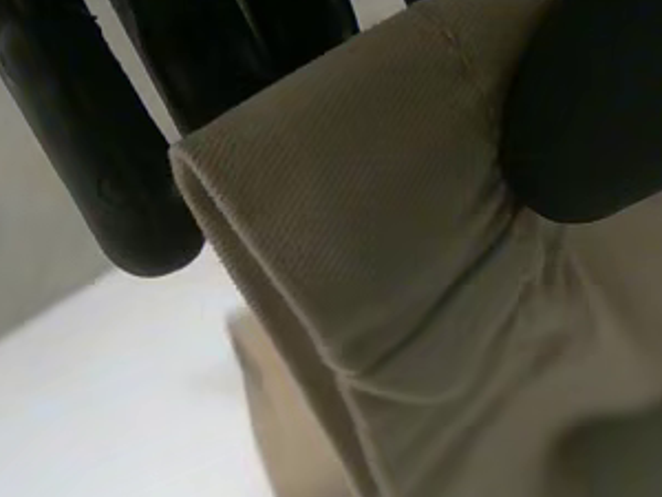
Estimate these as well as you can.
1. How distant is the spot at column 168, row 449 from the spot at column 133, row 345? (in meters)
They're about 0.170 m apart.
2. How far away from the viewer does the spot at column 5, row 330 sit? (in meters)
Around 0.830 m.
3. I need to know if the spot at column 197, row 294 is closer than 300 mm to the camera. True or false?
false
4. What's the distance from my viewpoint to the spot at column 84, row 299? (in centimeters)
That's 82.4 cm.
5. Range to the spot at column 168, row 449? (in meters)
I'd estimate 0.532 m.
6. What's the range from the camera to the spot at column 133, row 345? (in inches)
About 27.0 in from the camera.
